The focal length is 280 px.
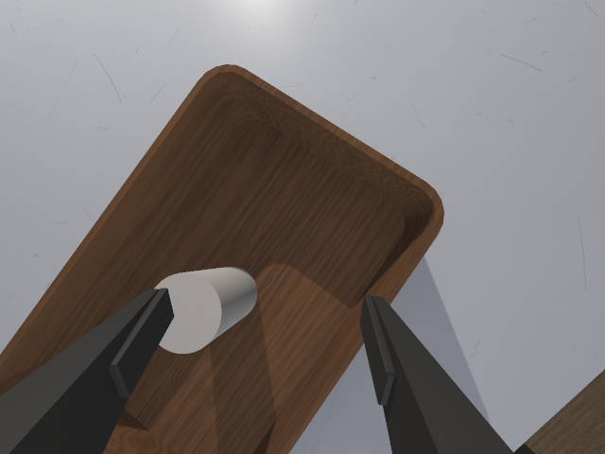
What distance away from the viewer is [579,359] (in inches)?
6.43

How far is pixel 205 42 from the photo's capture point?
0.205 meters

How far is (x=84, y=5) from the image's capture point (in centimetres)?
21.8

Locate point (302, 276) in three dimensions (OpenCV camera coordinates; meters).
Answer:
(0.000, 0.032, 0.180)

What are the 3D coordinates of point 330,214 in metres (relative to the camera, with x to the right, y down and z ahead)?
(0.018, -0.008, 0.182)

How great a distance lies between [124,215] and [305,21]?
178 millimetres

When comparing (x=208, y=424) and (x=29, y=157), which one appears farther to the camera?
(x=29, y=157)

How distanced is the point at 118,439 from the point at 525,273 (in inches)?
10.25

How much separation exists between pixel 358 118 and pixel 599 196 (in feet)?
0.506

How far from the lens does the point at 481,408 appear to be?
0.544ft

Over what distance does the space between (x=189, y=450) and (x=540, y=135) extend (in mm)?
297

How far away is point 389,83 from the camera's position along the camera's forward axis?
19.0 centimetres

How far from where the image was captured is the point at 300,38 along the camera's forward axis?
19.9 cm

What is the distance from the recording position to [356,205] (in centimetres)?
18.1

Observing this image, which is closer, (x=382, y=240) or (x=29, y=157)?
(x=382, y=240)

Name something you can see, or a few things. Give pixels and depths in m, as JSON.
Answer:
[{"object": "cylinder", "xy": [206, 305], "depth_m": 0.121}, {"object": "bin", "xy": [261, 220], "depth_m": 0.186}]

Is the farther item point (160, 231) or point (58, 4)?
point (58, 4)

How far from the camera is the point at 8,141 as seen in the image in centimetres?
21.3
